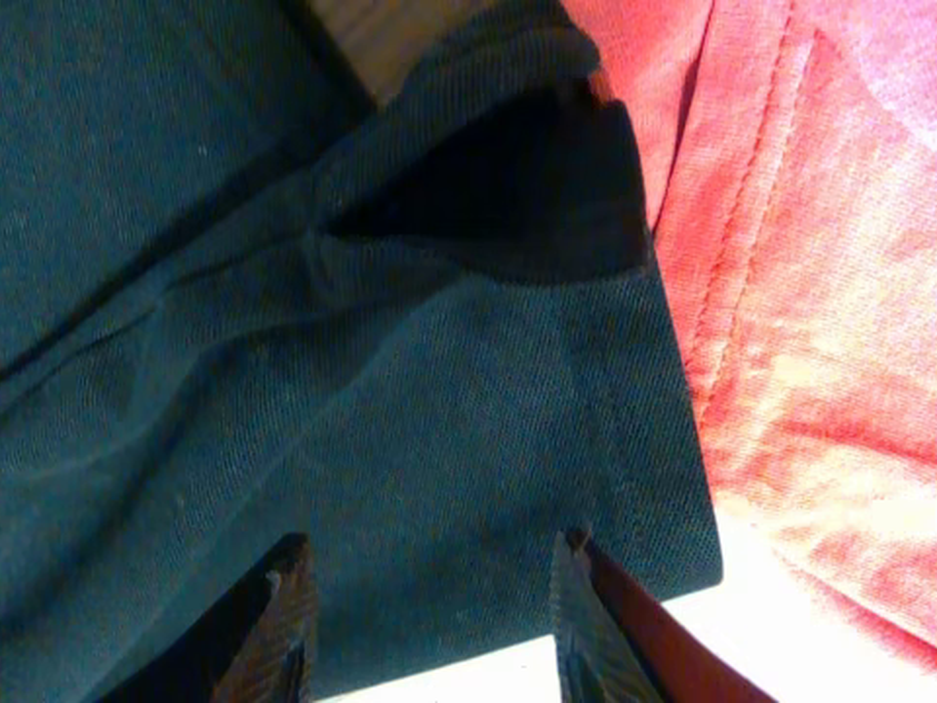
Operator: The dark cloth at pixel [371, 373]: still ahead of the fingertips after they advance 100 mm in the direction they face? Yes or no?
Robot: No.
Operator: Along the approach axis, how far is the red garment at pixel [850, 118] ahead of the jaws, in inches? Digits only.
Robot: 1.6
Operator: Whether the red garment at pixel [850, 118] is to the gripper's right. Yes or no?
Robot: Yes.
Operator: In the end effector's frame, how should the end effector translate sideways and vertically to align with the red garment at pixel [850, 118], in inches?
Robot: right 2.8, up 2.5
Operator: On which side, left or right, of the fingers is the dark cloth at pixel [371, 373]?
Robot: left
